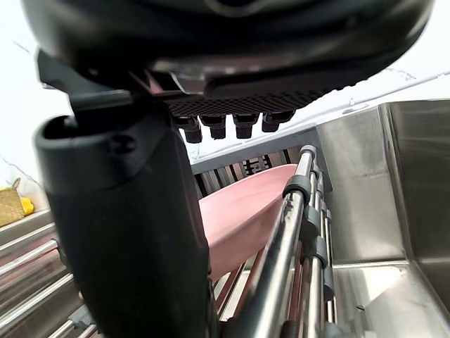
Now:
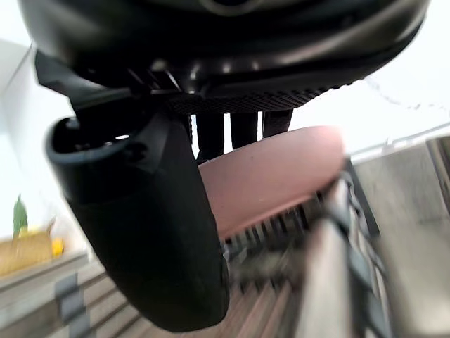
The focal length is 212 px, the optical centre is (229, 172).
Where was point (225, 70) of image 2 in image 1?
on the gripper
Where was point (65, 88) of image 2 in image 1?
on the gripper
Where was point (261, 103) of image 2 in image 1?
on the gripper
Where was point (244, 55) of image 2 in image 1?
on the gripper
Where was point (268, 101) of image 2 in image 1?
on the gripper
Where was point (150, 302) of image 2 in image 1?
on the gripper
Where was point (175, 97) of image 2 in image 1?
on the gripper
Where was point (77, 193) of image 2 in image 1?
on the gripper
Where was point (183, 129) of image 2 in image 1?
on the gripper
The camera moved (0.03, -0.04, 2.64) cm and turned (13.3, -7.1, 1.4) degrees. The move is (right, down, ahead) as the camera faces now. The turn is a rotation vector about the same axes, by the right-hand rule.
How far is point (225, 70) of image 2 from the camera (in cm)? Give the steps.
In image 1: it moves with the camera, so can't triangulate
Depth ~ 5.1 cm
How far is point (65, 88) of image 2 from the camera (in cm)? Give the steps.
In image 1: it moves with the camera, so can't triangulate
Depth ~ 4.9 cm
